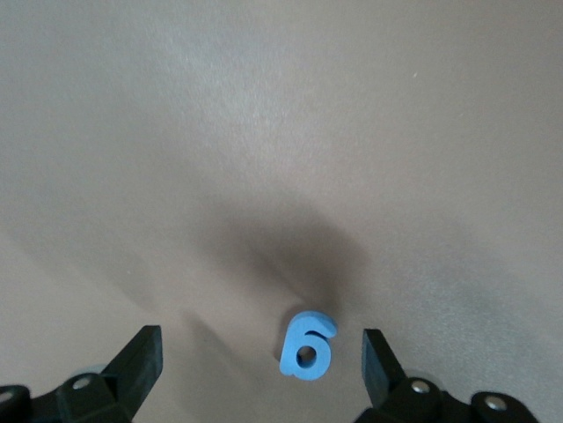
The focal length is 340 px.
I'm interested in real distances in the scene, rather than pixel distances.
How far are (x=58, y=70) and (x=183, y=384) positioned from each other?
0.572 feet

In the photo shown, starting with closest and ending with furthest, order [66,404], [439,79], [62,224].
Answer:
[66,404], [439,79], [62,224]

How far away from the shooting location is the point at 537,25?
152 mm

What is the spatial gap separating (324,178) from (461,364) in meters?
0.116

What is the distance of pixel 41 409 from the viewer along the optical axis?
4.00 inches

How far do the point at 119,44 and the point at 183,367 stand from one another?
6.62 inches

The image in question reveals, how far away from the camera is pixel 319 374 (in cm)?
17.0

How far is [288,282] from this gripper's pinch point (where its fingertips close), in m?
0.032

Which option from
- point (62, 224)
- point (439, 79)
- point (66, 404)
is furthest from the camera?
point (62, 224)

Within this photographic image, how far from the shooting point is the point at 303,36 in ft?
0.524

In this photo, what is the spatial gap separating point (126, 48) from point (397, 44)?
130mm

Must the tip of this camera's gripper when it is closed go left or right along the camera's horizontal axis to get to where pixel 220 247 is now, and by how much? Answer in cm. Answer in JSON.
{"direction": "left", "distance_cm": 2.2}

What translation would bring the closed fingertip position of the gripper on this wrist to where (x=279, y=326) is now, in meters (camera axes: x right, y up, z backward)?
(0.008, 0.005, -0.011)

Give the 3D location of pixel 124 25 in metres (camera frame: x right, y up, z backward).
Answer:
(-0.078, 0.093, -0.165)

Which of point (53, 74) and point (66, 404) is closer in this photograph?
point (66, 404)

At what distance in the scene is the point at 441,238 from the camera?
164 millimetres

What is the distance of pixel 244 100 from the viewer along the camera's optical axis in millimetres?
165

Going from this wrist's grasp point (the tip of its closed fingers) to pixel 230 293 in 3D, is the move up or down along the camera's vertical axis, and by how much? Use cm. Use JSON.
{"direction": "up", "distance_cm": 2.2}

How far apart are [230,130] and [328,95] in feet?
0.164

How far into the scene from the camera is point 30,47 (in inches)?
6.68

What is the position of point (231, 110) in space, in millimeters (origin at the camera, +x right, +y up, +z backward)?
(-26, 51, -166)

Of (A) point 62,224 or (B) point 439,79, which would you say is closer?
(B) point 439,79

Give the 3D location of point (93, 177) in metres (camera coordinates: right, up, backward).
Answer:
(-0.098, 0.019, -0.174)

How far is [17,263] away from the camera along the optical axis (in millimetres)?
182

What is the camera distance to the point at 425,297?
16.8 centimetres

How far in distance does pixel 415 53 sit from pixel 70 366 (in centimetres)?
23.9
